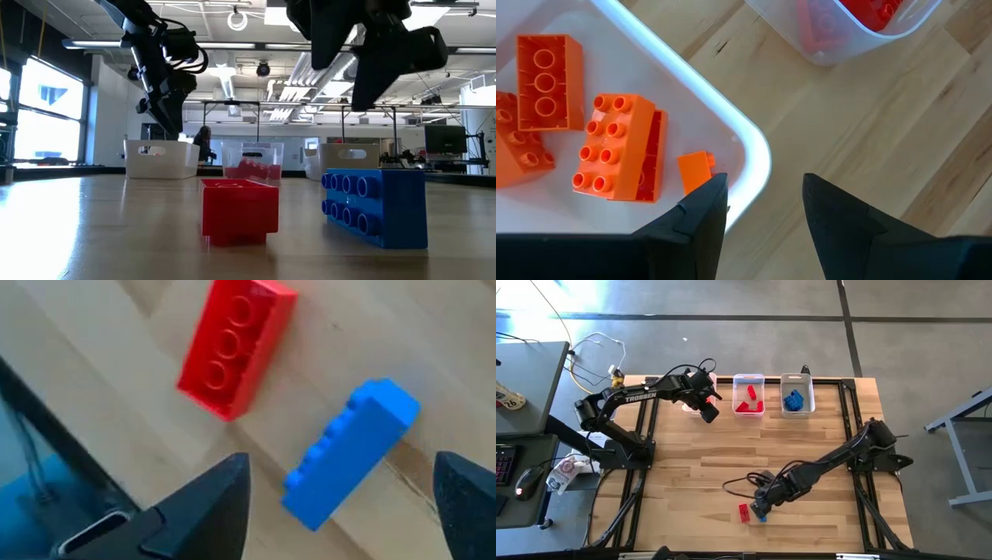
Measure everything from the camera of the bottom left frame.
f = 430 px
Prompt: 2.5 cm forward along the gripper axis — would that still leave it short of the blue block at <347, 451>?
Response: Yes.

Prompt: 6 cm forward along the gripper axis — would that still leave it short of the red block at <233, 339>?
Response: Yes.

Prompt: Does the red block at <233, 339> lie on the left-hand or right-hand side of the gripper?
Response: left

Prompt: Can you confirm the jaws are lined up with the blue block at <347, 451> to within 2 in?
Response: Yes.

